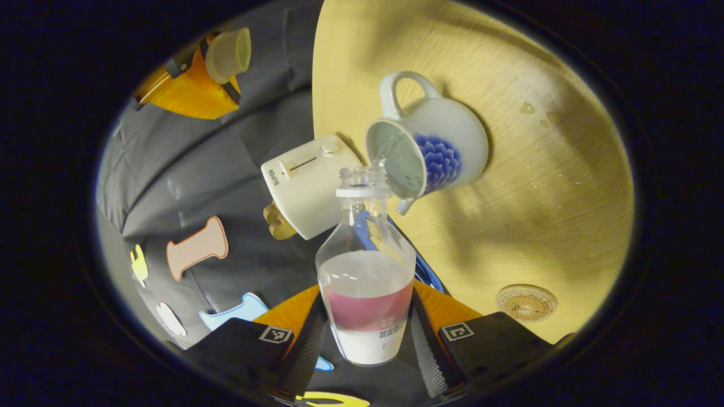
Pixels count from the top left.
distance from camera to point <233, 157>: 13.7 in
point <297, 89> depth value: 14.6 in
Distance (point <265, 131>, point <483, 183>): 18.2 in
